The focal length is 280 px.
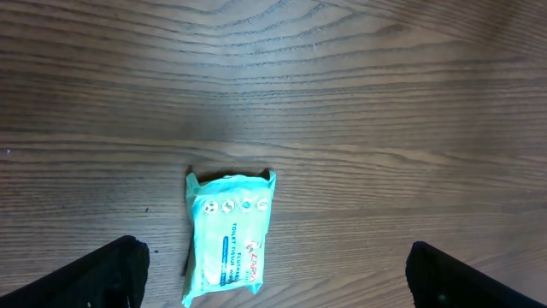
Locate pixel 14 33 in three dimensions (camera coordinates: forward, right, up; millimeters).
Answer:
(171, -161, 75)

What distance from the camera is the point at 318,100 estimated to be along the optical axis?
25.3cm

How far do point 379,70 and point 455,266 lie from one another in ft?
0.738

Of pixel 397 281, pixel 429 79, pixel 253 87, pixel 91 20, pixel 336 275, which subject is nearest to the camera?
pixel 91 20

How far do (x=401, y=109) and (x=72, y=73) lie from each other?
0.286 metres

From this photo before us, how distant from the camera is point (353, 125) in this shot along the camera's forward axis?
27.3cm

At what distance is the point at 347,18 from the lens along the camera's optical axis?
23.7 cm

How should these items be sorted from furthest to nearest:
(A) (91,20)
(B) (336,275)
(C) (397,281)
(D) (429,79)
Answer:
(C) (397,281) > (B) (336,275) > (D) (429,79) > (A) (91,20)

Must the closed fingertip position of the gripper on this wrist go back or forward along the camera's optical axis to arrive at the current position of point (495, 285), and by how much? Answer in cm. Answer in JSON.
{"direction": "back", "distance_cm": 3.1}

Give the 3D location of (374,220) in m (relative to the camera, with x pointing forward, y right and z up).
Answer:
(0.325, 0.117, -0.077)

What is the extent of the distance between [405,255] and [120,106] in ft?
1.212

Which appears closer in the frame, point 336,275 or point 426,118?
point 426,118

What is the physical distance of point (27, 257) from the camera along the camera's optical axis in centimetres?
21.4

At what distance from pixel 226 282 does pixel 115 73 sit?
19.3 centimetres

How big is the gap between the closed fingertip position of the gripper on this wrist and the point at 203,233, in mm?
148

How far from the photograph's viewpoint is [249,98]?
23.2cm

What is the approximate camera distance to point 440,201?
0.353 m

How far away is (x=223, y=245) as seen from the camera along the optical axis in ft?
0.780

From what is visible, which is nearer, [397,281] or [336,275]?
[336,275]

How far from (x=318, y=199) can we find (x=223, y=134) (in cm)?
12.2

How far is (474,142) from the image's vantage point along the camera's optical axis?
0.340 meters

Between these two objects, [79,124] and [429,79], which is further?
[429,79]

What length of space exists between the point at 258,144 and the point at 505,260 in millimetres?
484

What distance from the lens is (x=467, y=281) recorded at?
2.66 inches

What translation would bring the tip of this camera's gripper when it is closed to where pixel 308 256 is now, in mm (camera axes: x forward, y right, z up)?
(213, 39, -79)

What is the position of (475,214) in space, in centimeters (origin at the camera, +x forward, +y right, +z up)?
(38.7, 28.3, -8.4)

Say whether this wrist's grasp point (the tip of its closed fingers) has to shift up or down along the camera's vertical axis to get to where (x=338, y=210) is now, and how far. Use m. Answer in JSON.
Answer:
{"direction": "down", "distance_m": 0.027}
